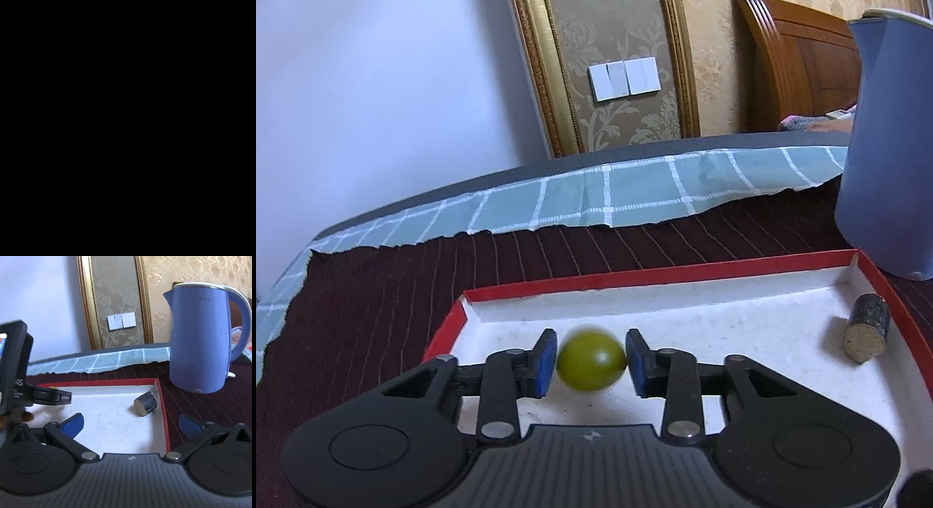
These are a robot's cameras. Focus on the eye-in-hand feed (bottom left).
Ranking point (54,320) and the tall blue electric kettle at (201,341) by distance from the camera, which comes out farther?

point (54,320)

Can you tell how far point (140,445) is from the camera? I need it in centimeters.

20.0cm

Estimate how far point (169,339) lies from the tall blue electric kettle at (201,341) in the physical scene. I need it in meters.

0.833m

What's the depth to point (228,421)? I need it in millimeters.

198mm

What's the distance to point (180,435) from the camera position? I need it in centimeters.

20.4cm

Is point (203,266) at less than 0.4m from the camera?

no

